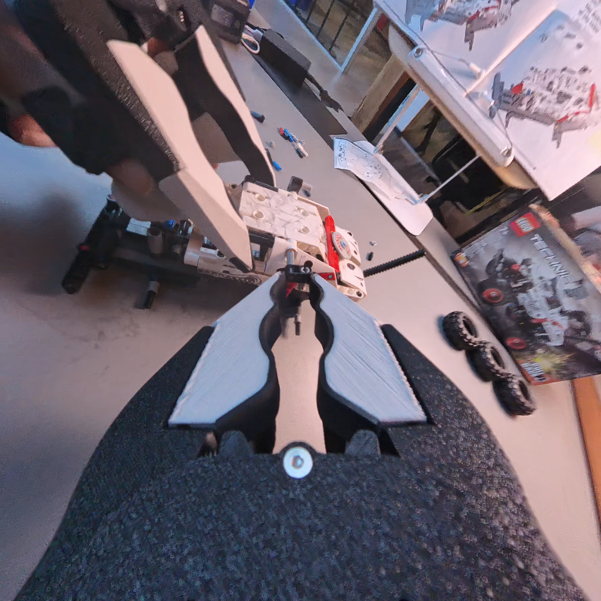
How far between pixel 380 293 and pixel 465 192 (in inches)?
85.29

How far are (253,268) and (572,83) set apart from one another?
1.612ft

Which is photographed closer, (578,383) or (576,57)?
(576,57)

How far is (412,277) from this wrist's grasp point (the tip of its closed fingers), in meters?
0.297

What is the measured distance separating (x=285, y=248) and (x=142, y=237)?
0.106 metres

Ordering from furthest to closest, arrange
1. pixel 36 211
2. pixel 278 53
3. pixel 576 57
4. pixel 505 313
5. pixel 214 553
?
pixel 278 53 → pixel 505 313 → pixel 576 57 → pixel 36 211 → pixel 214 553

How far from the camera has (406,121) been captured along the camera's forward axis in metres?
3.215

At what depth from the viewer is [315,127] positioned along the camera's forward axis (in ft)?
1.518

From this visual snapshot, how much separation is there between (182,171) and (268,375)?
90mm

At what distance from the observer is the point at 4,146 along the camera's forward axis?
179 mm

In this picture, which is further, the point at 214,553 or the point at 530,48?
the point at 530,48

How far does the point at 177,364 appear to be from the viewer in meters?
0.079

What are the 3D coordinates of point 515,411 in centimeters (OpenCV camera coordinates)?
(29.2, 15.1, 34.3)

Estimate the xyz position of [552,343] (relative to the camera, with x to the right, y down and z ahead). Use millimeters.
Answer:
(391, 66, 391)

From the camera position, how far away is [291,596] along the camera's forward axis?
3.7 cm

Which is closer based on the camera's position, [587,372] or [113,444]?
[113,444]

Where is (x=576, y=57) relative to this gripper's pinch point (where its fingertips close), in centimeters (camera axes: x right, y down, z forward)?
(34.8, -29.3, 16.6)

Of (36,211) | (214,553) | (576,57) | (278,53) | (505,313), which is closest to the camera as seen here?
(214,553)

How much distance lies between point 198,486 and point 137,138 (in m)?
0.113

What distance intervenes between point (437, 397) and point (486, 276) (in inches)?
19.41

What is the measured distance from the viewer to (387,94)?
6.910 ft

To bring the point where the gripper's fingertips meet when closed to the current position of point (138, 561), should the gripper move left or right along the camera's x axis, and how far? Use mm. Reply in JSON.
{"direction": "left", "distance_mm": 26}

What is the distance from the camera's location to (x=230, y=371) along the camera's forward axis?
0.076 m

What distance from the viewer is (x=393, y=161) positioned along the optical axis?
278.4cm

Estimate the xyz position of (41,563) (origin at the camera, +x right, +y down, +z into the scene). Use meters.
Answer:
(-0.045, 0.046, 0.044)

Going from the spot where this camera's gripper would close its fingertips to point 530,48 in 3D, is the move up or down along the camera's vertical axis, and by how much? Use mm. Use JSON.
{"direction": "up", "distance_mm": 314}

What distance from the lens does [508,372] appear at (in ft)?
1.202
